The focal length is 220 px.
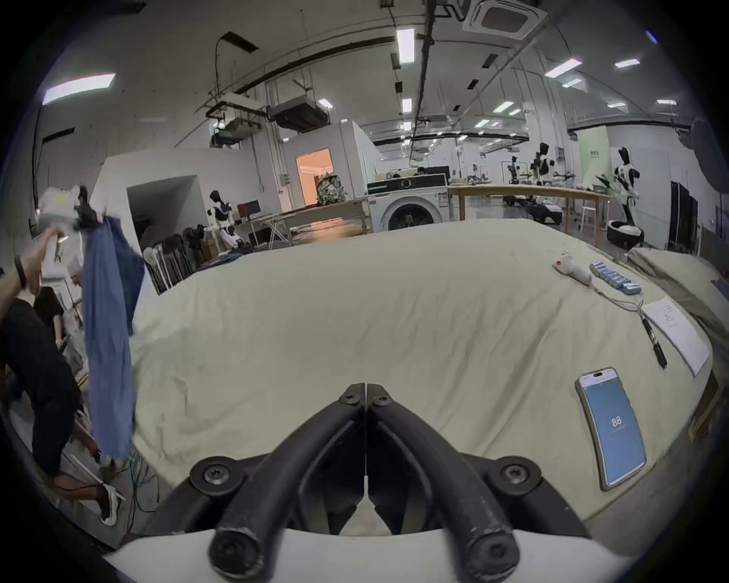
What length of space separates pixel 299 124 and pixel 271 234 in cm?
324.5

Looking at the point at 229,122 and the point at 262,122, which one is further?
the point at 262,122

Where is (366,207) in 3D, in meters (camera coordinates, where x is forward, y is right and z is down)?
(1.602, 0.016, -0.658)

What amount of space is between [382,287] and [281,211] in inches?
247.75

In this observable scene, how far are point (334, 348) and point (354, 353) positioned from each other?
38 millimetres

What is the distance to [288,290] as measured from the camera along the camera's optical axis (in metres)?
0.583

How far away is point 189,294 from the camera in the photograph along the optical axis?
2.454 ft

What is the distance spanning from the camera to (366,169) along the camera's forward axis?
629.9 centimetres

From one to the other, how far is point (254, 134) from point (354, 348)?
7.297 m

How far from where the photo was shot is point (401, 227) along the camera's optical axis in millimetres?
1603

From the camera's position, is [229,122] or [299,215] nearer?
[299,215]

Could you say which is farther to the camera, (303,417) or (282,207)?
(282,207)

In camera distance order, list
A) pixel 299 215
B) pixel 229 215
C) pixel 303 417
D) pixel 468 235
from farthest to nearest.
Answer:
pixel 229 215, pixel 299 215, pixel 468 235, pixel 303 417

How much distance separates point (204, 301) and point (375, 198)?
1293 mm

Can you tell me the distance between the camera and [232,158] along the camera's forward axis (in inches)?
180.79

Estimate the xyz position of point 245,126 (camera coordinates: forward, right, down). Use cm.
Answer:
(400.1, -314.8, -436.6)

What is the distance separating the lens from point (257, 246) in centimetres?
518.3

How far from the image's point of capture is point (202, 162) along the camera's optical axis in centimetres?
367.5

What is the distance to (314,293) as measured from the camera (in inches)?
21.14

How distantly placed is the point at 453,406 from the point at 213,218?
14.479ft

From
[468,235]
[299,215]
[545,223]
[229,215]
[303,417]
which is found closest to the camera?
[303,417]

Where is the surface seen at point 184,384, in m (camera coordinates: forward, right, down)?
(0.285, -0.335, 0.173)

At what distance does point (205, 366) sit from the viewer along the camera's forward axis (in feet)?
1.085
